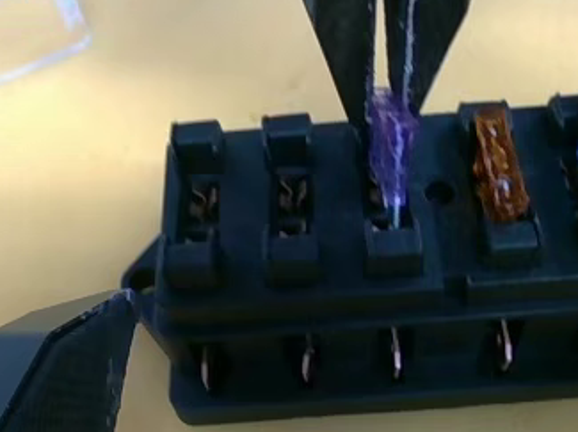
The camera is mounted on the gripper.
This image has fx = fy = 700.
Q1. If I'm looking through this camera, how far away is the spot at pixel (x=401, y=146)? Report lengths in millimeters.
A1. 106 millimeters.

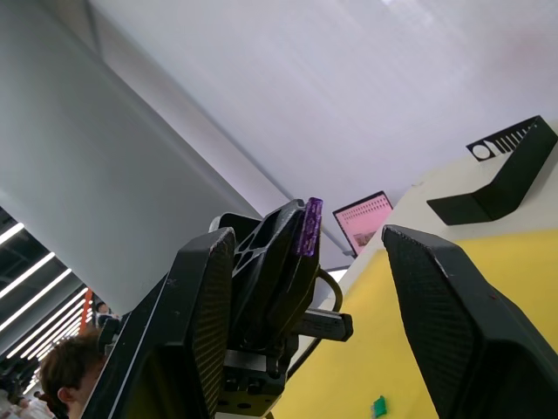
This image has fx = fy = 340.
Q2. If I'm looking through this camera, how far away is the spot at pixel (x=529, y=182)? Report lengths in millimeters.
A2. 553 millimeters.

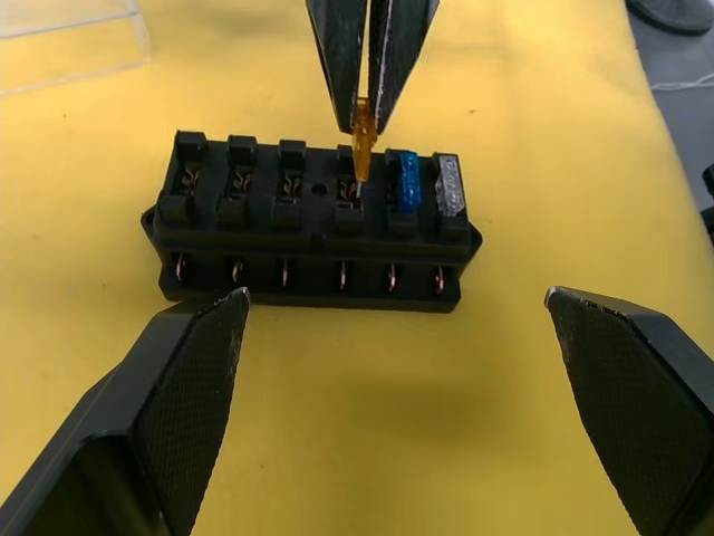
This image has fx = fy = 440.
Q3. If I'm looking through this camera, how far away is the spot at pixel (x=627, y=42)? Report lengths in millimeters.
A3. 244 millimeters.

